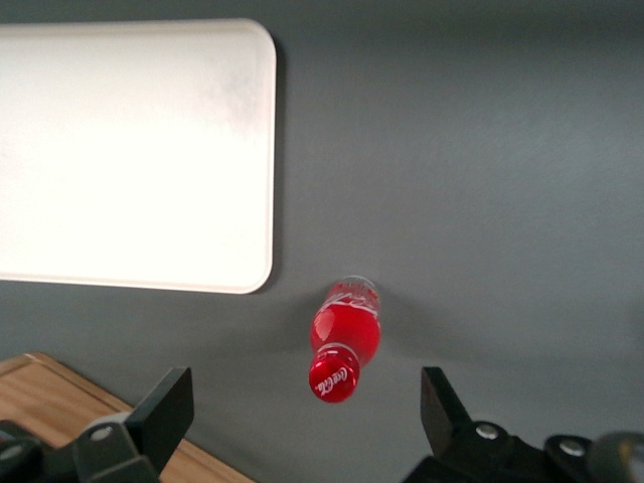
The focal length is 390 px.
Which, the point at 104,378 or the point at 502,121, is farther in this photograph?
the point at 104,378

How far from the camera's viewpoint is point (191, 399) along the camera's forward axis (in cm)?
13.9

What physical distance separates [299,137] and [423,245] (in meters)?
0.163

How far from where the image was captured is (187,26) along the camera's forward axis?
0.387 meters

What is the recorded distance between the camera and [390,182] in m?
0.381

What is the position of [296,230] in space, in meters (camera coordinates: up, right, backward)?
(0.011, -0.031, -0.395)

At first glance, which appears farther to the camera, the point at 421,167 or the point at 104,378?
the point at 104,378

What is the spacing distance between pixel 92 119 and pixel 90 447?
41.4 centimetres

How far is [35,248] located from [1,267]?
49 mm

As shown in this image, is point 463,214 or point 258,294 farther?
point 258,294

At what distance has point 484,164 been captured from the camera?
0.370m

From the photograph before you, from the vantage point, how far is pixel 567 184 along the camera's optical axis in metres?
0.363

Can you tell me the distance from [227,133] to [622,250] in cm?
39.9

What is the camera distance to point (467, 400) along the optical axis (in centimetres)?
38.9

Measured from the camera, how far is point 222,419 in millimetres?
420

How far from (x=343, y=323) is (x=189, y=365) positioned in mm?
238

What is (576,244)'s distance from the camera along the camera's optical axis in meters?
0.366

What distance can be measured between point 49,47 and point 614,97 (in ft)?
1.854

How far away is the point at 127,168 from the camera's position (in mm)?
409

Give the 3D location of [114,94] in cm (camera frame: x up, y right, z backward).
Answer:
(15.6, -22.3, -40.4)

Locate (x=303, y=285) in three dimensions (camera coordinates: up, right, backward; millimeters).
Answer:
(-44, -24, -398)
